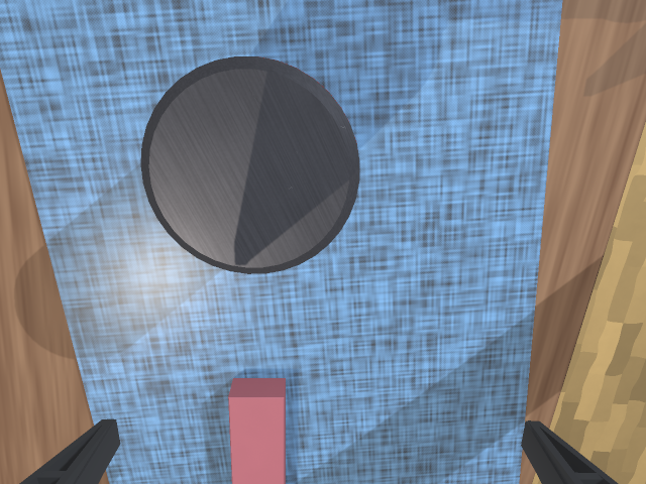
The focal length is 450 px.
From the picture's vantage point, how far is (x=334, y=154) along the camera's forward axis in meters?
0.15

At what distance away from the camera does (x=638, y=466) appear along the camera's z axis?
4.852 ft

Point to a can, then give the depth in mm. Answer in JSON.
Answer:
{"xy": [250, 164], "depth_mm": 149}

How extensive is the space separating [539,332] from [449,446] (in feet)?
0.34

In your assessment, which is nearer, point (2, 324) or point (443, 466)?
point (2, 324)

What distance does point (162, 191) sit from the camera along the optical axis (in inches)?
5.91

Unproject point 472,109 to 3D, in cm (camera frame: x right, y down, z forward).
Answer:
(8.4, -7.4, 25.3)

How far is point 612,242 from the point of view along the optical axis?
1.24 meters

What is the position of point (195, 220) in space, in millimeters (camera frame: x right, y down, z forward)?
(-43, -7, 154)

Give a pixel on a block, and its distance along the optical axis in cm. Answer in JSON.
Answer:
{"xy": [257, 431], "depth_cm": 28.7}

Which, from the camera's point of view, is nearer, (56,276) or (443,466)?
(56,276)

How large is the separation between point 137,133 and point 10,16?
0.267 ft

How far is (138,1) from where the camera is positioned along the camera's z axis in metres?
0.23

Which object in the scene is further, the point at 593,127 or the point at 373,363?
the point at 373,363

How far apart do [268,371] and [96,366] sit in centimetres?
11.2

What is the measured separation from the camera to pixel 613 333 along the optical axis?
4.339 ft

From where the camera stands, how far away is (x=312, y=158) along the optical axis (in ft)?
0.49

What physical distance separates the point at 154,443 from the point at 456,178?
268 mm

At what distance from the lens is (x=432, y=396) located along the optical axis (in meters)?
0.31
